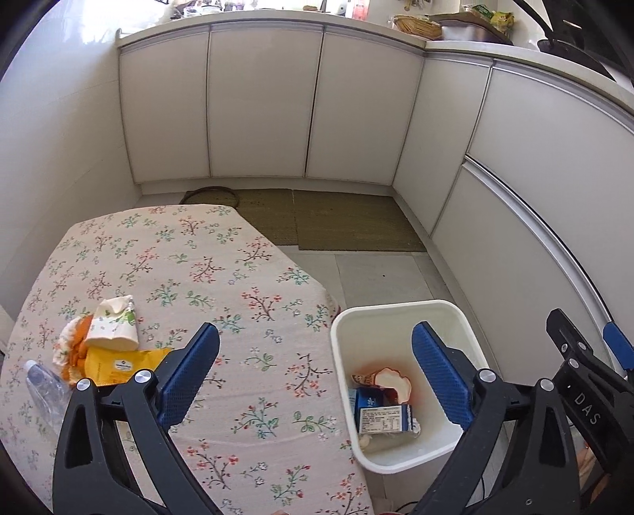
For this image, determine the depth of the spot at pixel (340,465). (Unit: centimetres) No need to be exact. I'd say 18 centimetres.
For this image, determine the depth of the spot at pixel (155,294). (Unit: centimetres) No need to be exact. I'd say 30 centimetres.
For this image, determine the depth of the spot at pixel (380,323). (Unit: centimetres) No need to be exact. I'd say 35 centimetres.
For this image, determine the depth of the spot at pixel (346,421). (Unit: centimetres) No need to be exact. I'd say 22 centimetres.
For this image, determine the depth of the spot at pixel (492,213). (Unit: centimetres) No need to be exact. I'd say 49 centimetres.
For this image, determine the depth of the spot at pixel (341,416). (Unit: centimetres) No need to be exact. I'd say 22 centimetres.
